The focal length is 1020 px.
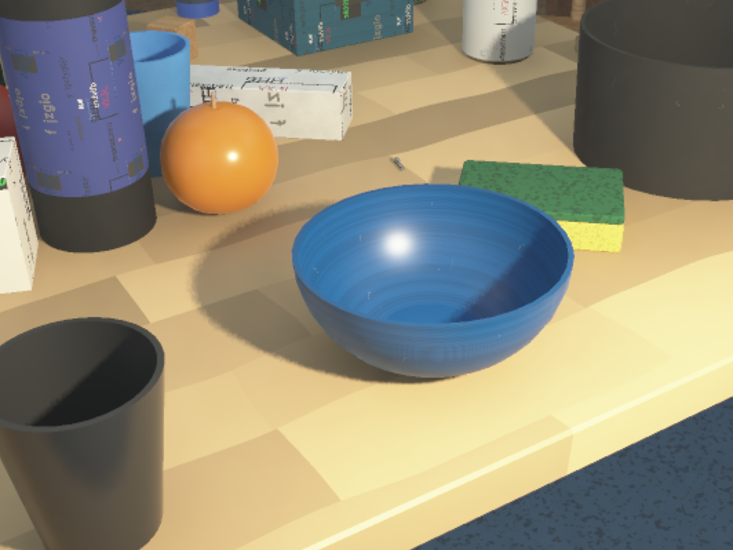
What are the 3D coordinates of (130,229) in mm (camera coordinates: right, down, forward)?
(-151, -29, 656)

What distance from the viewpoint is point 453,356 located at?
0.484 meters

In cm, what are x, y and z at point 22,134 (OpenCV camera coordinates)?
(-20.8, -8.5, 62.1)

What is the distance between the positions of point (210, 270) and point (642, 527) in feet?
3.610

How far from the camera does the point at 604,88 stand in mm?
694

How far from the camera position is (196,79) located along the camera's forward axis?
2.613 ft

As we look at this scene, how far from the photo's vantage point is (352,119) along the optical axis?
824 millimetres

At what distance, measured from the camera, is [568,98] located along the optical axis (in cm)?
85.1

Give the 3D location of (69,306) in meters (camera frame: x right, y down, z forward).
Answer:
(-0.173, 0.018, 0.599)

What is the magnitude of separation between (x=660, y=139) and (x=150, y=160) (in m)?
0.355

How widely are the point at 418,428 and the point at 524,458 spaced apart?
53 mm

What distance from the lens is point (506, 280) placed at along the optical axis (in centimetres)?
57.8

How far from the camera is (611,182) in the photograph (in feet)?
2.165

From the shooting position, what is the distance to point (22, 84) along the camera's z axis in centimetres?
59.7

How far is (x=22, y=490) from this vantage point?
40.7cm

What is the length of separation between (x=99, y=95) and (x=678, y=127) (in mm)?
368

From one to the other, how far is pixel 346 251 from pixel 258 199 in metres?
0.119
